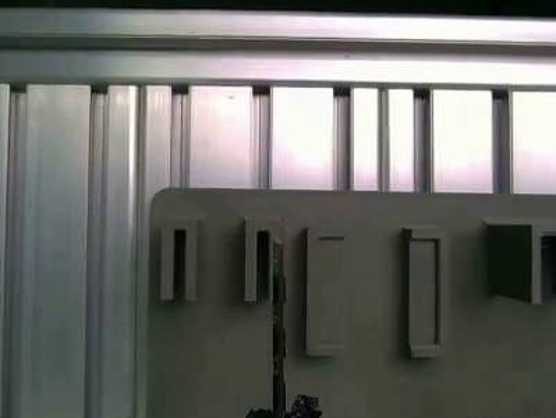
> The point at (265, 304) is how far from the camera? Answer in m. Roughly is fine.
Roughly 0.26 m.
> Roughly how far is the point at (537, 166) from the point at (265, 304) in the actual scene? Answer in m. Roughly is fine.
Roughly 0.15 m.
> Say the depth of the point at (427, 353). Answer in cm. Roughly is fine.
Roughly 25 cm.
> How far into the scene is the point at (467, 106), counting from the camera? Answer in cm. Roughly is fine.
Roughly 28 cm.
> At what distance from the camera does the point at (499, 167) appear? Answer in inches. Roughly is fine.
Roughly 11 in.
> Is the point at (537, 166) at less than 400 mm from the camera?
Yes.
